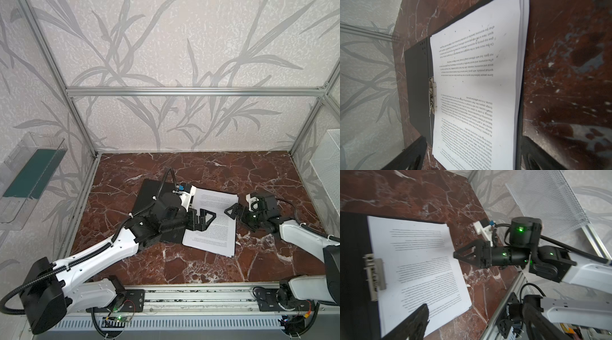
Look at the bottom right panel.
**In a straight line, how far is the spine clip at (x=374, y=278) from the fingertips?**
0.248 m

